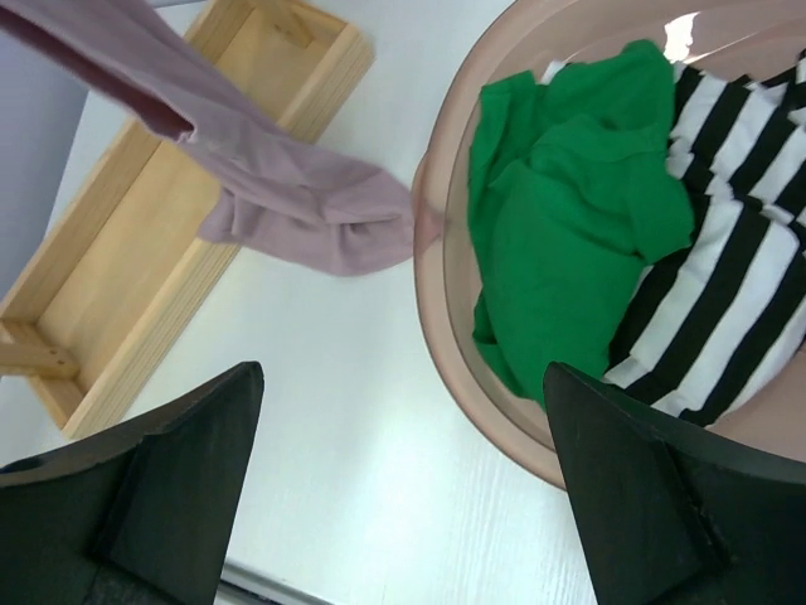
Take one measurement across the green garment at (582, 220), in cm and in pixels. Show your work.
Physical size ≈ 17.7 cm
Endpoints: (469, 226), (691, 216)
Size in pixels = sqrt((691 - 469)^2 + (226 - 216)^2) = 222 px
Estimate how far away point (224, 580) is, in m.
0.52
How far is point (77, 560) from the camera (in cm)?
6.6
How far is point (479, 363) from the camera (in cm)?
38.9
